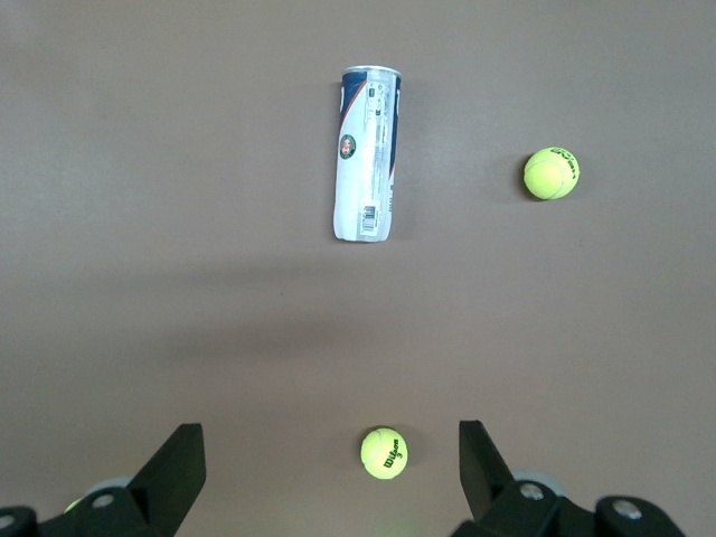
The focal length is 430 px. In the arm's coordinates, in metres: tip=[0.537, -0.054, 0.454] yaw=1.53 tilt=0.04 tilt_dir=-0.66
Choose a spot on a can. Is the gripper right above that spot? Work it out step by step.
Can: pixel (371, 86)
Going straight down, the gripper lands at: (357, 264)
Error right in the image ~ 0.021 m
Error up in the image ~ 0.222 m
Image right, in the arm's axes = (cos(yaw), sin(yaw)) = (cos(1.53), sin(1.53)) = (0.041, 0.999)
Image up, in the arm's axes = (-sin(yaw), cos(yaw)) = (-0.999, 0.041)
Move = error right * image right + error up * image up = 0.021 * (0.041, 0.999) + 0.222 * (-0.999, 0.041) = (-0.221, 0.030) m
Goal = tip + move = (0.537, -0.054) + (-0.221, 0.030) = (0.316, -0.024) m
Distance to move = sqrt((-0.221)**2 + 0.030**2) = 0.223 m
Lined up (within 0.02 m)? 0.223 >= 0.02, so no
